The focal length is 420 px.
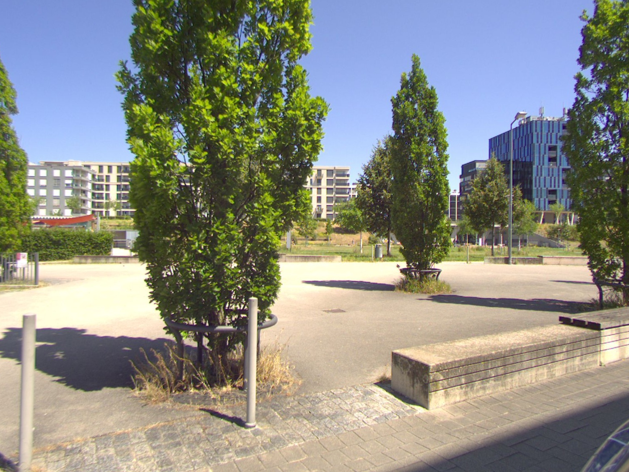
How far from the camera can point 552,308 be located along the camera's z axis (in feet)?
30.9

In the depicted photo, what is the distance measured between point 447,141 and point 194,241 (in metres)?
10.3

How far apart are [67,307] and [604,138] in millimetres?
12006

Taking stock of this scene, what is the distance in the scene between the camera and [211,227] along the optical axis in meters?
3.70

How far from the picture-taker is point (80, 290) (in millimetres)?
10918

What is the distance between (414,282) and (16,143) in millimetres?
12936

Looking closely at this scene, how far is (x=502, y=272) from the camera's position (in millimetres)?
17360

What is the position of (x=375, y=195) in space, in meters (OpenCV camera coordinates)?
(4.05, -2.61, 28.37)

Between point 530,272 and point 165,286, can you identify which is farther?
point 530,272

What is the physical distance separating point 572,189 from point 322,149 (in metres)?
8.07

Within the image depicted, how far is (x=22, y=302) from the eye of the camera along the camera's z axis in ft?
29.2

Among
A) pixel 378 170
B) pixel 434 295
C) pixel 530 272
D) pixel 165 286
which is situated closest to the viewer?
pixel 165 286

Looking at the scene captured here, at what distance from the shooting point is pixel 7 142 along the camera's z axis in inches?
498

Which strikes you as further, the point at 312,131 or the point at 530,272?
the point at 530,272

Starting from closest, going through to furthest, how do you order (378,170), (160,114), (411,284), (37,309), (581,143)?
1. (160,114)
2. (37,309)
3. (581,143)
4. (411,284)
5. (378,170)

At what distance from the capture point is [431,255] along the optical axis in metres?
13.1

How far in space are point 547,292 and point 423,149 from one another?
5056mm

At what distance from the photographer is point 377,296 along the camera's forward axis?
11321 mm

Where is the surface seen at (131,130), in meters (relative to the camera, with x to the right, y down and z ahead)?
(-1.66, -0.92, 3.66)

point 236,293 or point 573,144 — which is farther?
point 236,293

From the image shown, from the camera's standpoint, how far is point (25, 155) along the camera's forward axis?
42.1 ft

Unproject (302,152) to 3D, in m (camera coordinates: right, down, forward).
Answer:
(-0.13, -0.85, 4.43)

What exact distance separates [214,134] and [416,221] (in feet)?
32.1
